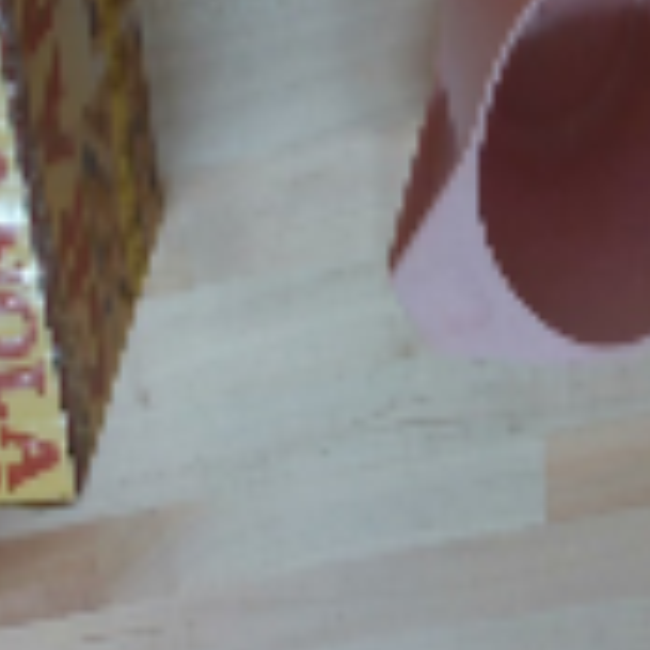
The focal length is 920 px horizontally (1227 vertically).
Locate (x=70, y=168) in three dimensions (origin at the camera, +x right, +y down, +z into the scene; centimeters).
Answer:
(-6.1, -2.8, 22.5)

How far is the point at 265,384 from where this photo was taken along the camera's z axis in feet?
1.150

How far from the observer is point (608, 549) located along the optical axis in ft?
1.229

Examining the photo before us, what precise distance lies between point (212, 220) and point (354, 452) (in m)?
0.089

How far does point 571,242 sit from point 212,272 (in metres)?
0.132

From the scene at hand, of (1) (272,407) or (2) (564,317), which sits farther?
(1) (272,407)

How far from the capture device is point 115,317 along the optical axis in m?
0.257

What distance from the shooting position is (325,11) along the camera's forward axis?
0.302 m

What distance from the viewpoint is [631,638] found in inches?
15.38

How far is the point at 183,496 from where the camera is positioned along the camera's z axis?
370 millimetres

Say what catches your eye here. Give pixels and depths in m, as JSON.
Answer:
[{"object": "pink cup", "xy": [593, 145], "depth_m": 0.300}, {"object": "granola bar box", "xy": [18, 183], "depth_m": 0.195}]

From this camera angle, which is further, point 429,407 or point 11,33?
point 429,407

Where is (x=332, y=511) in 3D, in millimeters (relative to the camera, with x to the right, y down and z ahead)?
(3, 56, 371)

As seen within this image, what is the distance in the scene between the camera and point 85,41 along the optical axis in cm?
24.2

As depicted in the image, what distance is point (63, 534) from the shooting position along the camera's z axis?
1.237ft

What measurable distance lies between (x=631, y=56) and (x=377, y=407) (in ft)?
0.428

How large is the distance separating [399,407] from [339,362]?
2.7 centimetres
